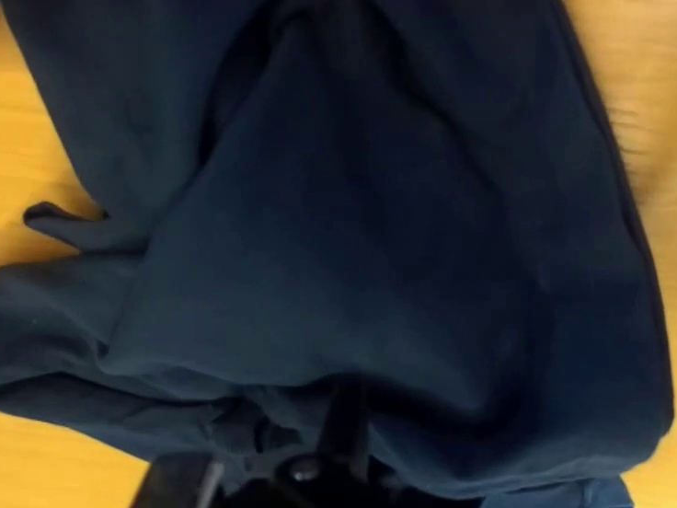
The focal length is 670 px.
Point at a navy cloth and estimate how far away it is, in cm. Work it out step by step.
Position in the image: (344, 155)
Edges: (79, 177), (661, 305)
Size in the image = √((661 − 79)² + (305 − 177)²) = 596 px
True size ≈ 16.6 cm
Depth = focal length × true size ÷ size in the image = 670 × 16.6 ÷ 596 = 18.7 cm
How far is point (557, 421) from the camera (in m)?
0.199
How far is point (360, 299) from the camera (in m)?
0.183
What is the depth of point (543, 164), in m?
0.189
